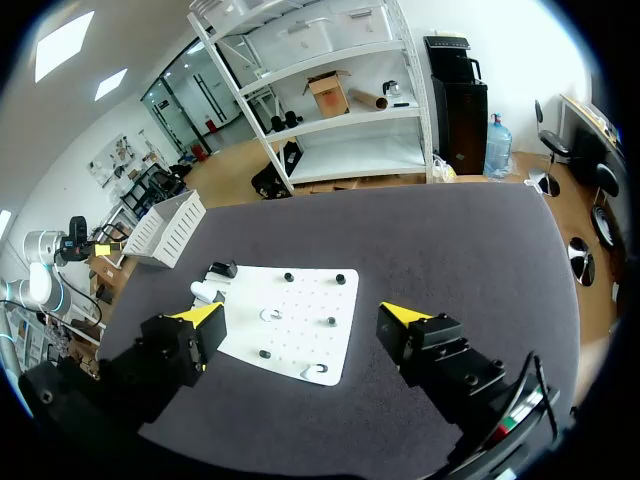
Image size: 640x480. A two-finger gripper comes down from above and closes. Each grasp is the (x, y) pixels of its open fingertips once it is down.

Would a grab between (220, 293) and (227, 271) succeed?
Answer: No

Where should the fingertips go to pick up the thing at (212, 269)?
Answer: [[218, 281], [227, 262]]

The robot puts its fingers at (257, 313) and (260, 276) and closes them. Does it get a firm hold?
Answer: No

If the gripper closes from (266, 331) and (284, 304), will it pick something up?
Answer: Yes

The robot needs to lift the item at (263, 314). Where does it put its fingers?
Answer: [[266, 340], [281, 296]]

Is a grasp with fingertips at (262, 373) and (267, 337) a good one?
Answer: Yes

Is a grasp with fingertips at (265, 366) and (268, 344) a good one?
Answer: Yes

